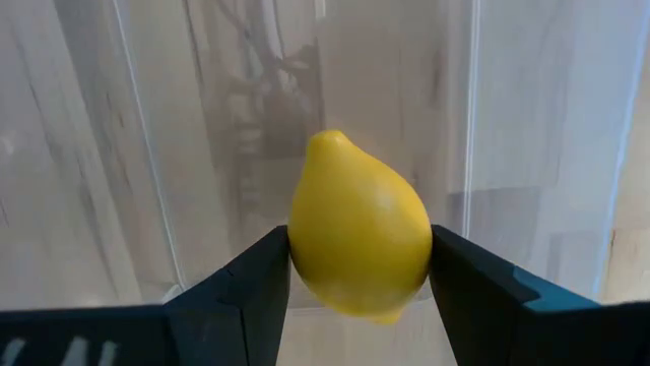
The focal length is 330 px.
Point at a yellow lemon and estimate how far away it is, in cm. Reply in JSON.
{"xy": [360, 227], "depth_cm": 8.9}
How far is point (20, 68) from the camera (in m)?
0.112
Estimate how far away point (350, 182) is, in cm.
9.2
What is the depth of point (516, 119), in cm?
12.0
